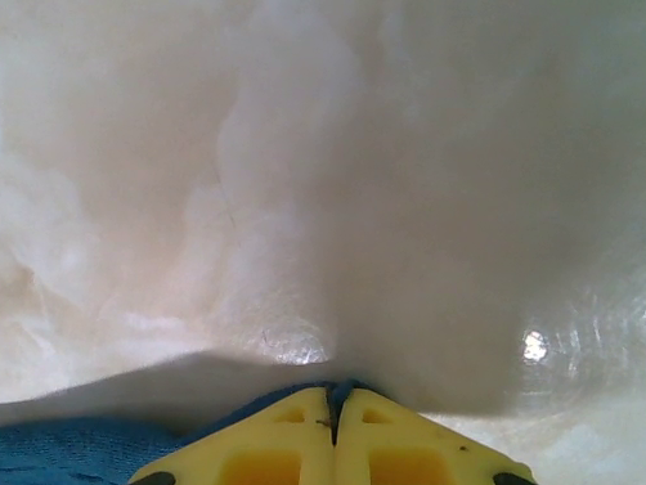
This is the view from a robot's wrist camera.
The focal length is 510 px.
Operator: Camera-to-surface at x=447, y=66 range?
a: 22 mm b: 68 mm c: 38 mm d: 12 mm
Robot: b
Operator: distance from camera to the surface at x=53, y=256?
a: 60 mm b: 34 mm c: 105 mm d: 185 mm
Robot: c
Operator: I'd like the distance from the camera to the surface at x=353, y=144.
a: 15 mm b: 44 mm c: 77 mm d: 25 mm
Robot: c
Operator: How far is the surface at x=447, y=66 located from the surface at x=53, y=256?
a: 18 mm b: 86 mm c: 8 mm d: 39 mm
Robot: b
Operator: Quick check: how far is the surface at x=10, y=151 from the surface at x=353, y=144?
a: 47 mm b: 67 mm c: 32 mm
Robot: b
Operator: Depth-wise, the surface at x=503, y=155 or the surface at x=10, y=151: which comes first?
a: the surface at x=10, y=151 b: the surface at x=503, y=155
Robot: b
Operator: What's the camera's distance to the surface at x=299, y=395?
a: 89 mm b: 60 mm
Robot: a
